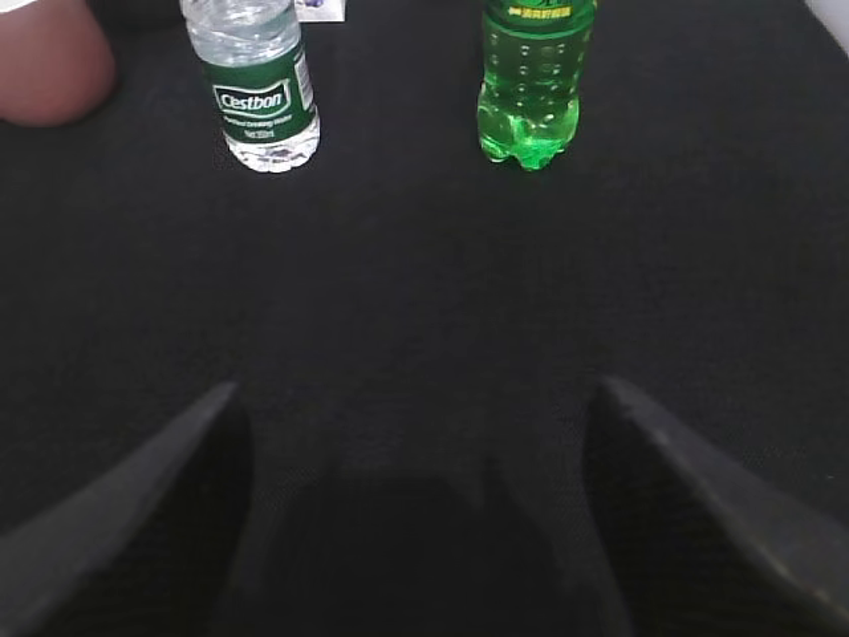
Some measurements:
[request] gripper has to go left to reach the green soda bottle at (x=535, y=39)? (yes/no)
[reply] no
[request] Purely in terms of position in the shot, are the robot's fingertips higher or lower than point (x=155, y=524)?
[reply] higher
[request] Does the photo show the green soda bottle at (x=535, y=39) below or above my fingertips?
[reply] above
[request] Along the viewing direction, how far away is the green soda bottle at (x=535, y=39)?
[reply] 32.3 cm
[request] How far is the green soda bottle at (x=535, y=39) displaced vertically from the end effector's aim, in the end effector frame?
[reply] 5.4 cm up
